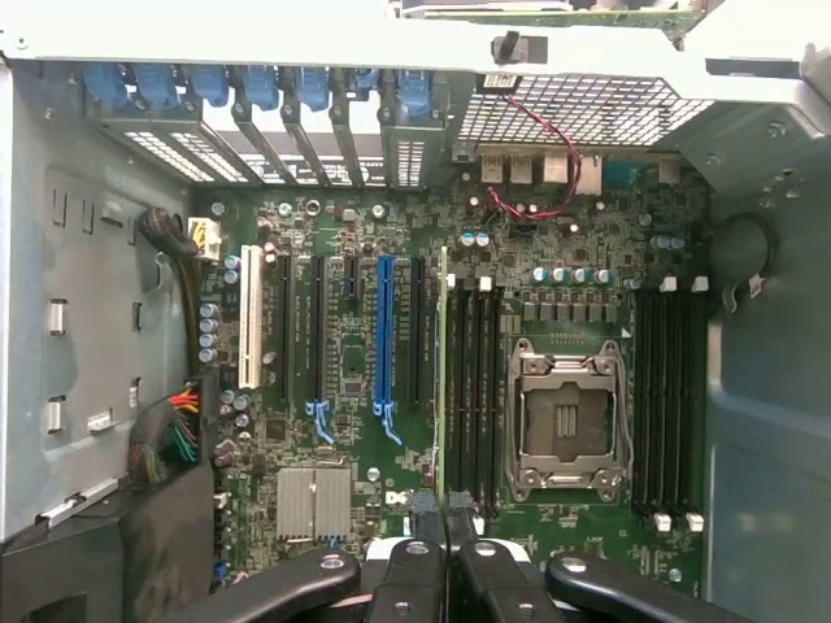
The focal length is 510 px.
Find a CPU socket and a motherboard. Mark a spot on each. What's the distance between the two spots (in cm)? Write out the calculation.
CPU socket: pixel (566, 431), depth ≈ 32.1 cm
Motherboard: pixel (403, 343), depth ≈ 32.0 cm
Difference across the image ≈ 11.7 cm
Depth difference = 32.1 - 32.0 = 0.1 cm
Straight-line distance = √(difference across the image² + depth difference²) = √(11.7² + 0.1²) = 11.7 cm
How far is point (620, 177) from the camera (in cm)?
32.1
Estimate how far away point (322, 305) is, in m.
0.314
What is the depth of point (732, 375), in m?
0.307
